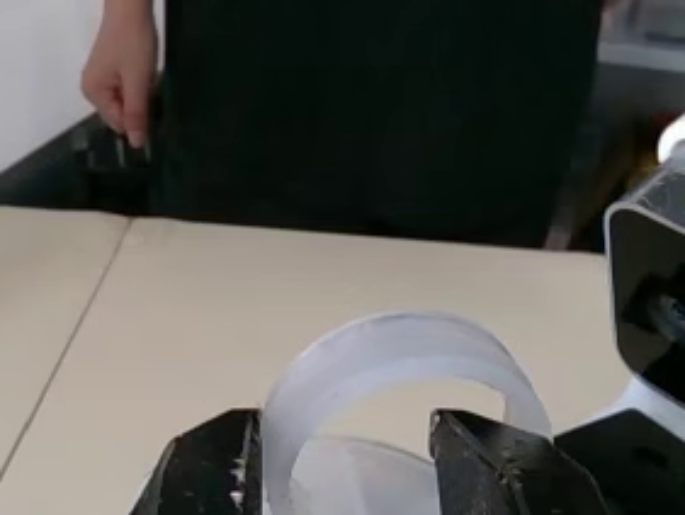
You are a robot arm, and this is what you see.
Pixel (491, 491) and pixel (173, 448): distance (inches)? Roughly is fine.
~1 inch
Pixel (365, 241) and pixel (154, 117): distance (inches)? Roughly is fine.
~10 inches
Pixel (222, 59) and pixel (195, 110): distance (inches)? Roughly is fine.
~2 inches
